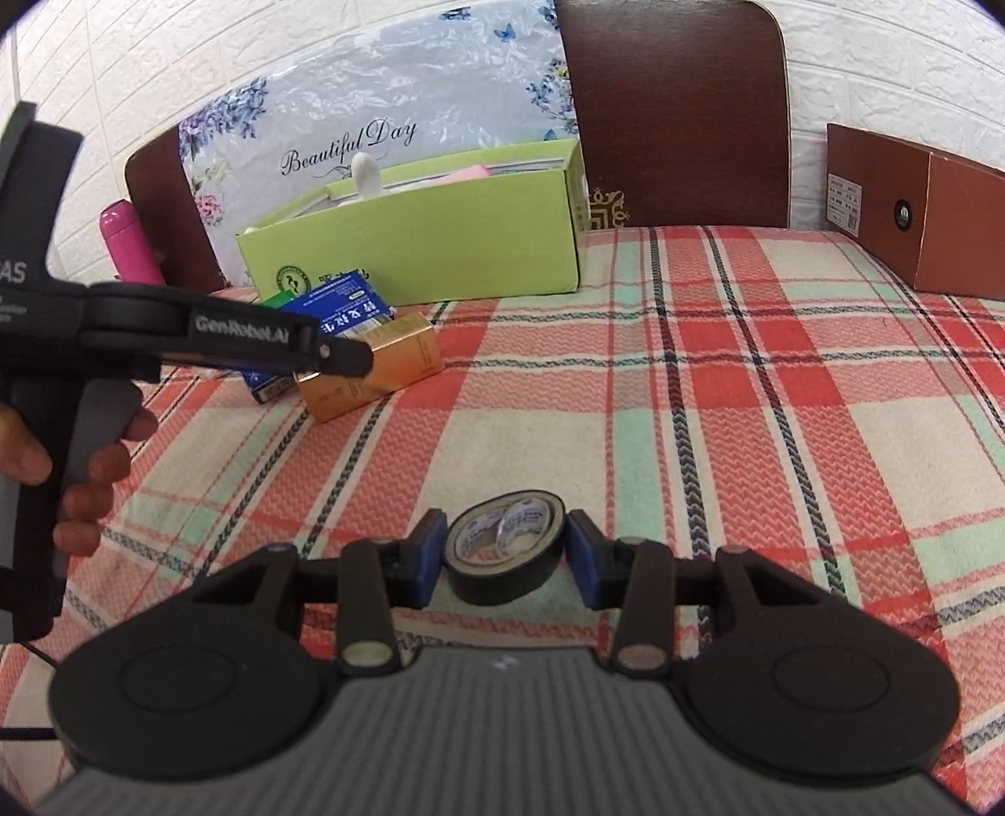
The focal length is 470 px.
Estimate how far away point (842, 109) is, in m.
0.308
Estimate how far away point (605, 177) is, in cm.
40.1
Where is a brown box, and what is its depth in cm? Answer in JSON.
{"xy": [406, 352], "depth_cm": 25.1}
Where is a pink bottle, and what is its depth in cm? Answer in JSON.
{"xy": [120, 225], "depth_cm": 45.1}
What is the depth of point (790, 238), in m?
0.336
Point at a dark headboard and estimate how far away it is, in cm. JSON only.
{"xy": [678, 86], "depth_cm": 33.0}
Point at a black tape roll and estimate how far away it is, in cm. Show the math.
Position in the image: (504, 545)
Opposite edges: (445, 565), (561, 533)
Size in pixels = sqrt((561 - 445)^2 + (565 - 533)^2) = 120 px
Real size ≈ 3.3 cm
Distance from the camera = focal length * real size / size in pixels = 470 * 3.3 / 120 = 12.9 cm
